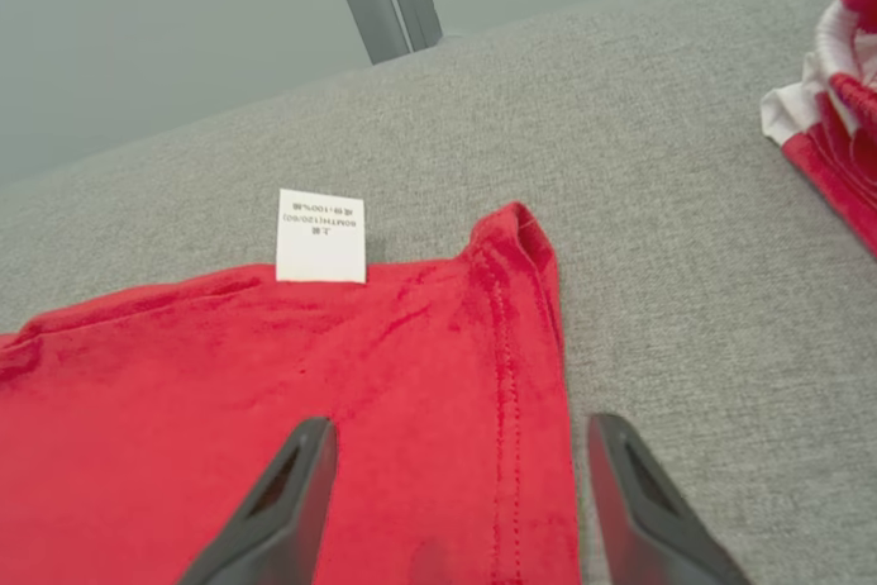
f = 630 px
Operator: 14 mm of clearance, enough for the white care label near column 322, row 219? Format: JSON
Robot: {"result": false}
